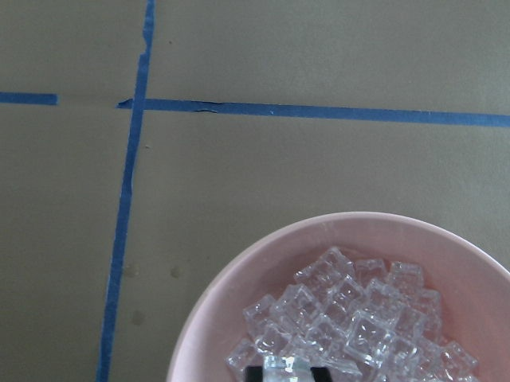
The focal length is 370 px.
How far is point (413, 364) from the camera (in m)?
0.23
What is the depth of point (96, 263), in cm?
29.6
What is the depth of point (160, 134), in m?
0.31
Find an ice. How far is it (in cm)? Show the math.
Location: (369, 268)
Edge pixels: (355, 274), (386, 270)
Apparent span = √((386 - 355)² + (274 - 270)²) = 31 px
True span ≈ 2.0 cm
Distance = focal length × true span / apparent span = 370 × 2.0 / 31 = 23.9 cm
